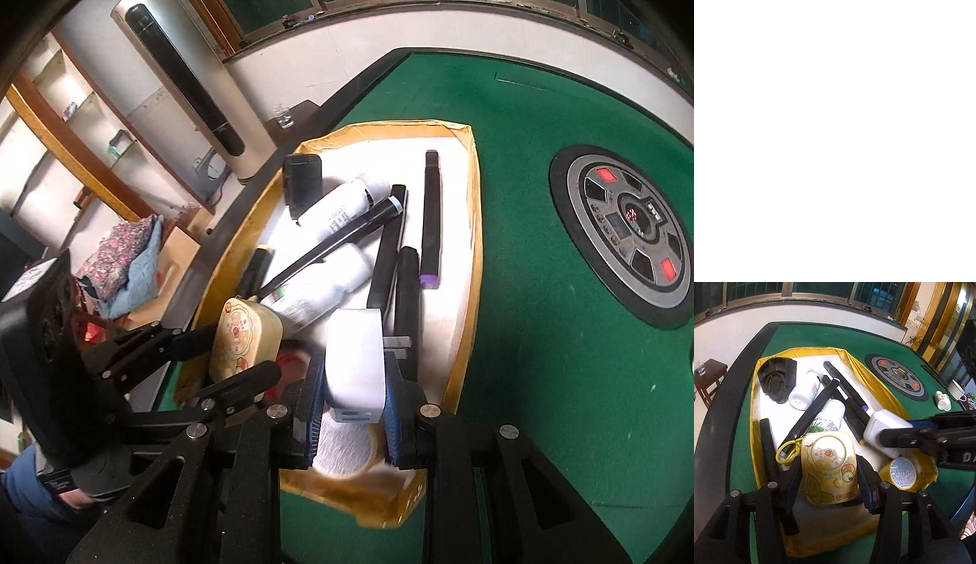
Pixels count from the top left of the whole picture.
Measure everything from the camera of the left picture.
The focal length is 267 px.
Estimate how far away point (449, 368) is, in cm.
15.2
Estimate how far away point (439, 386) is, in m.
0.150
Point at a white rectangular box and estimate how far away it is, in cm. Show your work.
Position in the image: (356, 361)
Endpoints: (324, 367), (385, 365)
Span in the image = √((385 − 324)² + (367 − 365)²) = 61 px
Actual span ≈ 2.5 cm
Depth = focal length × actual span / span in the image = 267 × 2.5 / 61 = 10.9 cm
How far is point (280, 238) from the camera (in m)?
0.244
